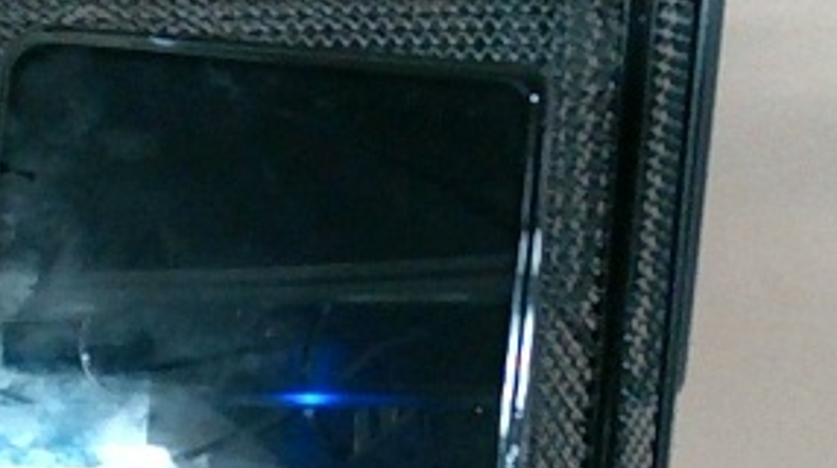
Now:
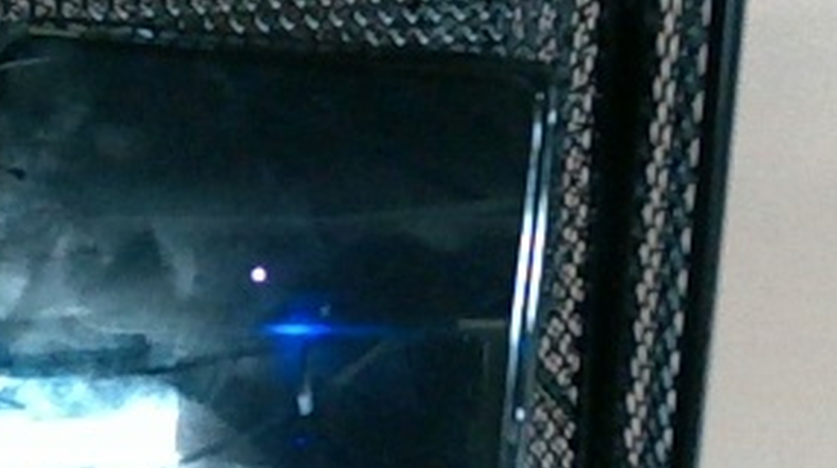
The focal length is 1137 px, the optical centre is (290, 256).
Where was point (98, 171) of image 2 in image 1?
moved
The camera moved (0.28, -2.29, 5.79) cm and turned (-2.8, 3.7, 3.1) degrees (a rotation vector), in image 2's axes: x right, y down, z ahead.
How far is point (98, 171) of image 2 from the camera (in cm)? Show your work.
Same point in image 1: it moved, so can't triangulate
Estimated depth ≈ 14.7 cm
